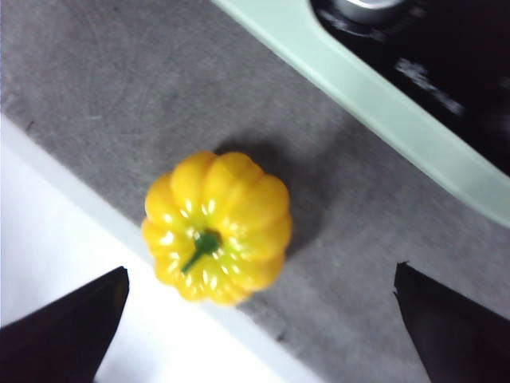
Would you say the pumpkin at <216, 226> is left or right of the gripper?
Left.
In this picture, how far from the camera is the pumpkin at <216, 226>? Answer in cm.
17.7cm.
